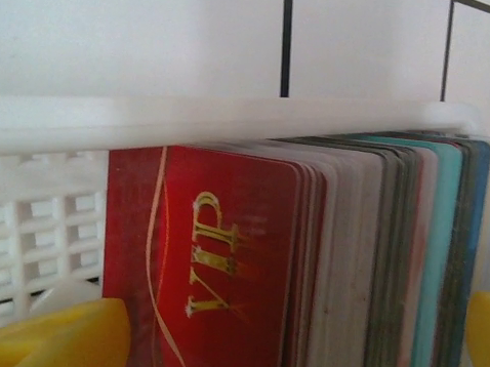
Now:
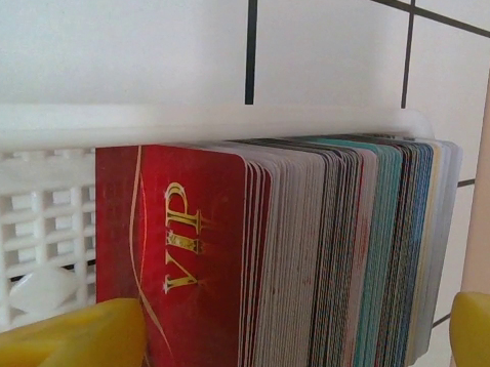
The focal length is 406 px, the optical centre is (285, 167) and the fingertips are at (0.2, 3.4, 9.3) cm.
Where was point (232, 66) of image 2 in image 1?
[267, 56]
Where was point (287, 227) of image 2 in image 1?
[343, 237]
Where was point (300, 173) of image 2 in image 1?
[358, 175]
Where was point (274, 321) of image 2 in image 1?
[327, 344]
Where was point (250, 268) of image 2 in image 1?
[302, 285]
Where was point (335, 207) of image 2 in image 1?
[393, 213]
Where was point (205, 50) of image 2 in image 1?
[239, 39]
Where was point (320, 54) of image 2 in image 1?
[358, 45]
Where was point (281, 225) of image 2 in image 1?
[336, 235]
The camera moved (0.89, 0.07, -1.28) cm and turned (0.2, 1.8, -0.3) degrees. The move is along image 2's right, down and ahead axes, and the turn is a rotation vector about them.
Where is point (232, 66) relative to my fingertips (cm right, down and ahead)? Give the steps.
Same point in image 1: (267, 56)
Lens distortion: small
Without the rotation = (267, 56) rotated by (-0.2, -1.8, 0.3) degrees = (255, 57)
Shift in x = 255 − 232 = 23 px
Pixels from centre = 255 − 285 = -30 px
Depth = (focal length × move right − pixels from centre × move ahead) / shift = (406 × 0.89 − (-30) × (-1.28)) / 23 = (361.34 − 38.4) / 23 = 322.94 / 23 = 14.0 cm
Right of the camera = (x − centre x) × depth / focal length = (232 − 285) × 14.0 / 406 = -1.8 cm
Down from the camera = (y − centre y) × depth / focal length = (66 − 167) × 14.0 / 406 = -3.5 cm
Offset = (right, down, depth) − fingertips = (-1.8, -3.5, 14.0) − (0.2, 3.4, 9.3) = (-2.0, -6.9, 4.7) cm
Is that point where the fingertips would close? no
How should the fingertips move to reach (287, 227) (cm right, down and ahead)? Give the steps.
Same point in image 1: (343, 237)
Lens distortion: small
Without the rotation = (343, 237) rotated by (-0.2, -1.8, 0.3) degrees = (330, 238)
Shift in x = 330 − 287 = 43 px
Pixels from centre = 330 − 285 = 45 px
Depth = (focal length × move right − pixels from centre × move ahead) / shift = (406 × 0.89 − 45 × (-1.28)) / 43 = (361.34 − (-57.6)) / 43 = 418.94 / 43 = 9.7 cm
Right of the camera = (x − centre x) × depth / focal length = (287 − 285) × 9.7 / 406 = 0.0 cm
Down from the camera = (y − centre y) × depth / focal length = (227 − 167) × 9.7 / 406 = 1.4 cm
Offset = (right, down, depth) − fingertips = (0.0, 1.4, 9.7) − (0.2, 3.4, 9.3) = (-0.2, -2.0, 0.4) cm
Is that point where the fingertips would close? maybe
